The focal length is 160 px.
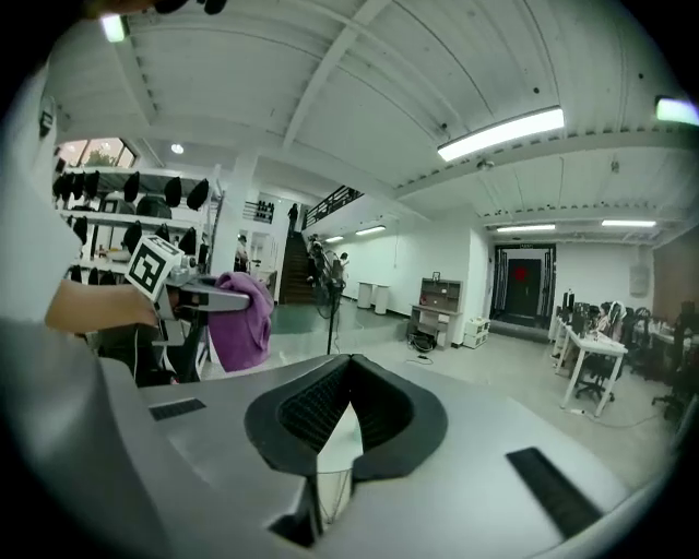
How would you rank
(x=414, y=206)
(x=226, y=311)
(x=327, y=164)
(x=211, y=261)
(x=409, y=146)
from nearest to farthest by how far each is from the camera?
1. (x=226, y=311)
2. (x=211, y=261)
3. (x=409, y=146)
4. (x=327, y=164)
5. (x=414, y=206)

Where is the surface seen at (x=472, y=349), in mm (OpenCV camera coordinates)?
(2294, 1456, 2569)

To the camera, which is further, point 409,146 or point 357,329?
point 357,329

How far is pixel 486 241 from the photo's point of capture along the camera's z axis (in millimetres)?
3407

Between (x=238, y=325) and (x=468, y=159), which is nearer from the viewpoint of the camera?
(x=238, y=325)

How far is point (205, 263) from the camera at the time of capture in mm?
1175

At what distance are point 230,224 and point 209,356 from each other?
5.099 ft

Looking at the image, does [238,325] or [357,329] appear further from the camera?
[357,329]

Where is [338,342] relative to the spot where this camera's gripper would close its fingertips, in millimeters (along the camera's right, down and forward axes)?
(-207, 1032, 2377)

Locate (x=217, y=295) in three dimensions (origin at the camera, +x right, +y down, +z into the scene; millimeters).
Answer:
(-198, 32, 204)

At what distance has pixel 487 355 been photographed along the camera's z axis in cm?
228.7

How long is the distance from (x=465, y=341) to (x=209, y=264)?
14.094 feet

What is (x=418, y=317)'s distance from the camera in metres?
3.39

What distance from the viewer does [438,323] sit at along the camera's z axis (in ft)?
9.09

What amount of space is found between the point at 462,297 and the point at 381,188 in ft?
8.31

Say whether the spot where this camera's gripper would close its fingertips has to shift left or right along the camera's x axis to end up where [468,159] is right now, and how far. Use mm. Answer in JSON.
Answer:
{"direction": "right", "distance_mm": 1575}

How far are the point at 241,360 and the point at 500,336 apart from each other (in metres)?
5.17

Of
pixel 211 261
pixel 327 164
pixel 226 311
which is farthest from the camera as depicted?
pixel 327 164

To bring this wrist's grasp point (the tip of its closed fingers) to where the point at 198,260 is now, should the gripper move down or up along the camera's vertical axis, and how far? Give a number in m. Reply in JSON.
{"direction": "up", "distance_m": 0.161}

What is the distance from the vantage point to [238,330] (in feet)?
0.74

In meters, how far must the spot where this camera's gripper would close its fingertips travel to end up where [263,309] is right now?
0.19

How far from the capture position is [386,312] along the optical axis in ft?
14.07

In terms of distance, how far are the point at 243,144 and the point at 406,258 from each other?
393.4cm

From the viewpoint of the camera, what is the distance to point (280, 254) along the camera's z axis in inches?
153.22

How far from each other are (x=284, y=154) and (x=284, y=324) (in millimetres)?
2457

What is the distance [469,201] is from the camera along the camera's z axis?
8.864ft

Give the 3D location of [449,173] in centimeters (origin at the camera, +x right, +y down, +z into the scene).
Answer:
(141.0, -145.0, 196.5)
